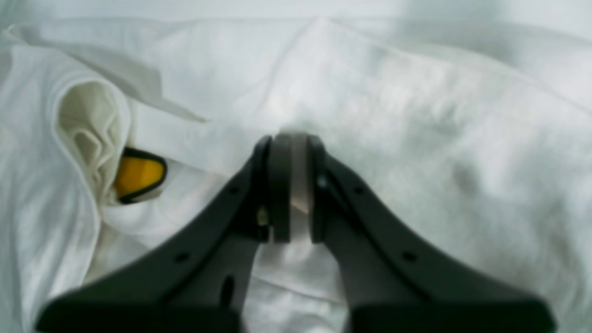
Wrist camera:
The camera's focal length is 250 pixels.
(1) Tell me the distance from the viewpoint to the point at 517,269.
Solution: About 105 mm.
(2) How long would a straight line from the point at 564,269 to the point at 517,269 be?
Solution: About 17 mm.
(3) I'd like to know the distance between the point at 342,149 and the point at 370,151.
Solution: About 13 mm.
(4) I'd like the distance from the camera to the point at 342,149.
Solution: About 120 mm.
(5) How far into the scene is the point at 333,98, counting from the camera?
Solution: About 123 mm.
